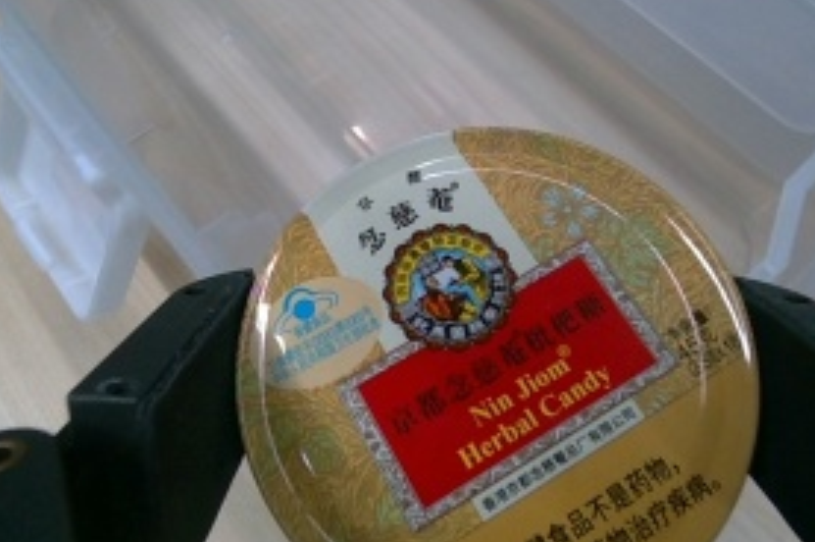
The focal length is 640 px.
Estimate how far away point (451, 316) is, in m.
0.074
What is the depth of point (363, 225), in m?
0.078
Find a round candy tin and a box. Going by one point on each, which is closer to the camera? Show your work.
Round candy tin: pixel (501, 381), depth: about 7.2 cm
Box: pixel (228, 48), depth: about 29.8 cm
Comparison: 7.2 < 29.8
Closer: round candy tin
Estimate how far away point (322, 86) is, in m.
0.290
